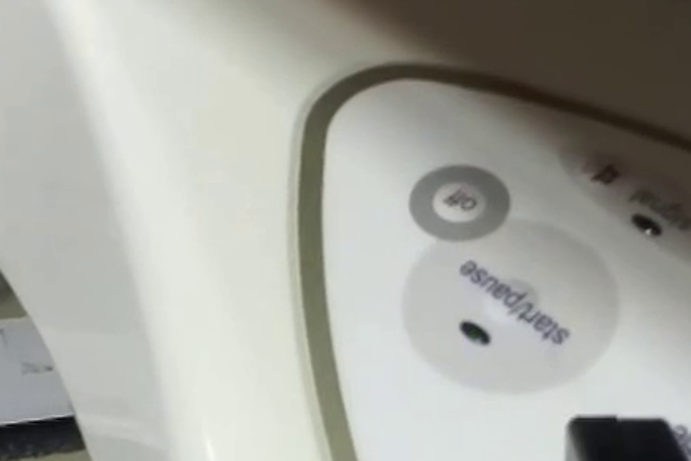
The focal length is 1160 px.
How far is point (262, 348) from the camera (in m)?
0.202
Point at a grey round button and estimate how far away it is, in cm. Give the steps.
Pixel: (455, 194)
Edge pixels: (410, 203), (508, 203)
Size in the image = 508 - 410 = 98 px
Real size ~ 1.8 cm
Depth = focal length * real size / size in the image = 1160 * 1.8 / 98 = 21.3 cm
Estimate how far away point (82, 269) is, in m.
0.249
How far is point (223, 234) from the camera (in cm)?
21.6
